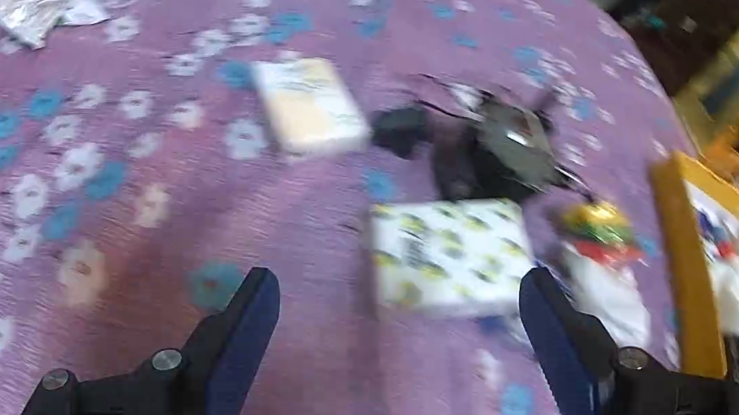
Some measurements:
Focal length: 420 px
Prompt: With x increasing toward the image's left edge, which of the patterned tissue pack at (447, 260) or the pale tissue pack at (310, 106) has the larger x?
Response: the pale tissue pack

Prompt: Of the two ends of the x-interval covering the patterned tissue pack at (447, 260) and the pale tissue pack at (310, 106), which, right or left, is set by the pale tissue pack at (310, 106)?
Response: left

